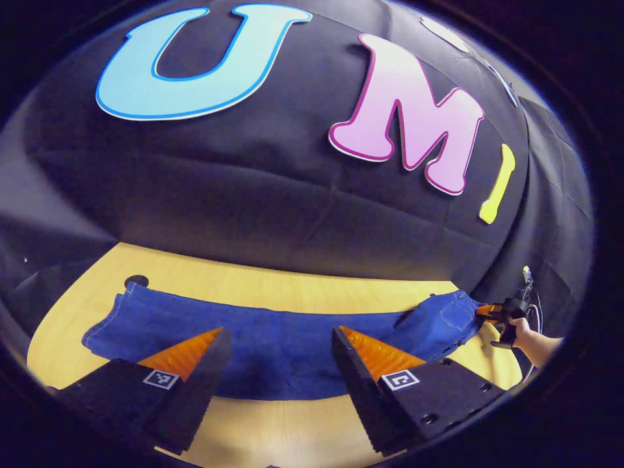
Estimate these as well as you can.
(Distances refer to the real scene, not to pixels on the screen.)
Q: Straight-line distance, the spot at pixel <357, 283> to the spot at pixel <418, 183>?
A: approx. 0.310 metres
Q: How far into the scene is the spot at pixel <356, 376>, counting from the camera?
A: approx. 0.087 metres
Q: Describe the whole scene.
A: A pair of dark blue jeans lies across a light wooden table, with two black and orange gripper jaws reaching in from the bottom. At the right, a person's hand holds another black and orange device at the end of the jeans. Behind the table hangs black cloth with large colorful letters on it, including a blue U and a pink M.
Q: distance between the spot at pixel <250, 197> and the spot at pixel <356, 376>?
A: approx. 0.318 metres
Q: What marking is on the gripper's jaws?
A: Each jaw has a small square black-and-white marker on it.
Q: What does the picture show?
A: A wide-angle view of a gripper over blue jeans laid on a wooden table, with a black cloth backdrop behind.
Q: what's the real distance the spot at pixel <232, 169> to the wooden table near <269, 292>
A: approx. 0.271 metres
